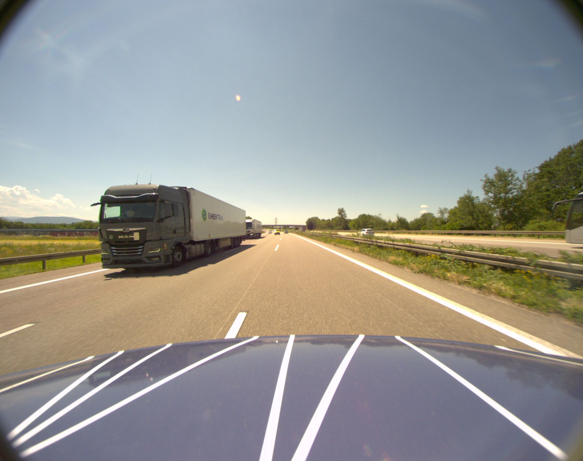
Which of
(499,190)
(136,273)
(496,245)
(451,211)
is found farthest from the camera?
(451,211)

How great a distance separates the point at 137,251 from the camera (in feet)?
27.3

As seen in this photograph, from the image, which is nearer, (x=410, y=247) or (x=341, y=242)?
(x=410, y=247)

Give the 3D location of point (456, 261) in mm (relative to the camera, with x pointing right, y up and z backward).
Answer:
(5229, -905, -6550)

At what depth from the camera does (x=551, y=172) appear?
128 ft

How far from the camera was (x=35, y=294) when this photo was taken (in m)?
6.20

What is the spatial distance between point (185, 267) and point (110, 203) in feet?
13.1

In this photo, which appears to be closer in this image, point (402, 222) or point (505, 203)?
point (505, 203)

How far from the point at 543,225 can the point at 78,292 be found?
133 feet

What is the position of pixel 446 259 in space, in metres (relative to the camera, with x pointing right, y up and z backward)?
(5.28, -0.91, -7.02)

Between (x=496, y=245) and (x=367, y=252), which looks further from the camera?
(x=496, y=245)

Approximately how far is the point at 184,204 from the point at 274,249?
8.50 meters

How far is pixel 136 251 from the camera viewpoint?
8.29 metres

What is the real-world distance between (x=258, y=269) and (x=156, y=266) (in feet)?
13.5

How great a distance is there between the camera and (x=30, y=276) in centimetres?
904

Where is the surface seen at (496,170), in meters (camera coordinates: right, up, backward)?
(27.36, 8.34, -27.40)

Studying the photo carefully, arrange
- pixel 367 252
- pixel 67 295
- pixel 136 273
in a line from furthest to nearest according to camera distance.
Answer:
1. pixel 367 252
2. pixel 136 273
3. pixel 67 295

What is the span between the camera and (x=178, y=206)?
31.9 feet

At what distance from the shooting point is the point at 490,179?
2861 cm

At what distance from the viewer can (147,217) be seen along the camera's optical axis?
10286mm

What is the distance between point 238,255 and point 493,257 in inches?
502

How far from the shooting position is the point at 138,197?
842 cm

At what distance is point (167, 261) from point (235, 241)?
10.8 meters
